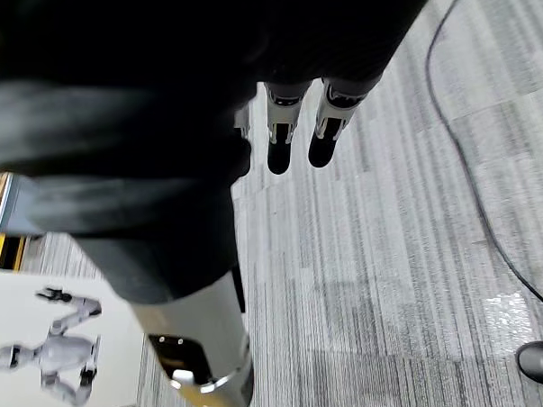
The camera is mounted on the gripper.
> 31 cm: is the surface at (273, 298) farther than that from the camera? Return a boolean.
True
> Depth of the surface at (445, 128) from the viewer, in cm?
Approx. 59.0 cm.
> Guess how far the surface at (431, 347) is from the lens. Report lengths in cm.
Approx. 50.5 cm.
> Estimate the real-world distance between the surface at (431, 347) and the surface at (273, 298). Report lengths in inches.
Approx. 14.7 in.
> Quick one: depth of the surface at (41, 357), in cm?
Approx. 74.1 cm.
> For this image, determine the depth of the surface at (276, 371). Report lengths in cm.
Approx. 67.3 cm.
